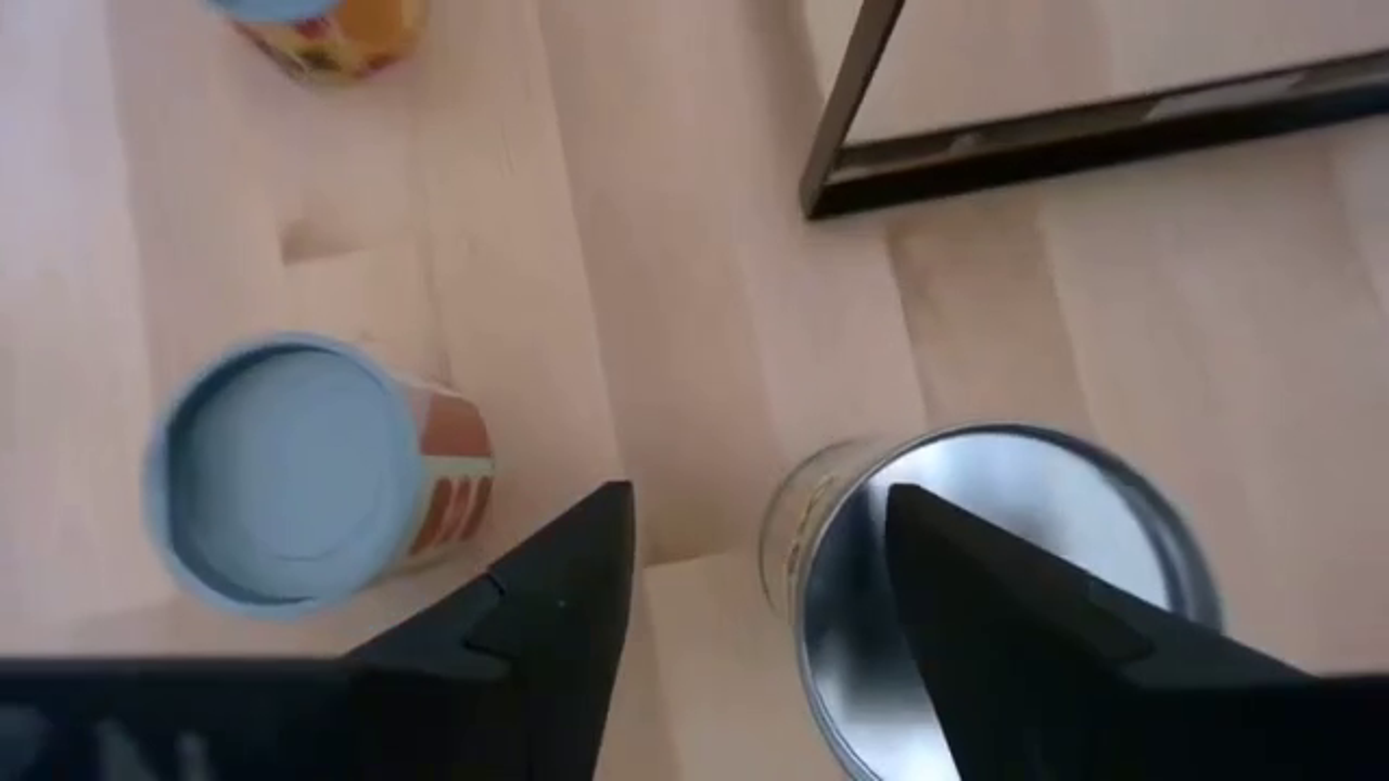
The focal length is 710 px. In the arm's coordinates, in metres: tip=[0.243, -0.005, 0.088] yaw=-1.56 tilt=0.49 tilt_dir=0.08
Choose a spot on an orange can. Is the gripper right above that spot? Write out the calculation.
Orange can: pixel (330, 40)
Where the gripper would land: (739, 498)
Offset right in the picture ≈ -0.122 m
Offset up in the picture ≈ 0.134 m
Picture right, in the arm's axes = (cos(yaw), sin(yaw)) = (cos(-1.56), sin(-1.56)) = (0.011, -1.000)
Picture up, in the arm's axes = (-sin(yaw), cos(yaw)) = (1.000, 0.011)
Move = offset right · picture right + offset up · picture up = -0.122 · (0.011, -1.000) + 0.134 · (1.000, 0.011) = (0.133, 0.123) m
Goal = tip + move = (0.243, -0.005) + (0.133, 0.123) = (0.376, 0.118) m
Distance to move = √(0.133² + 0.123²) = 0.181 m
Lined up (within 0.02 m)? 0.181 ≥ 0.02, so no
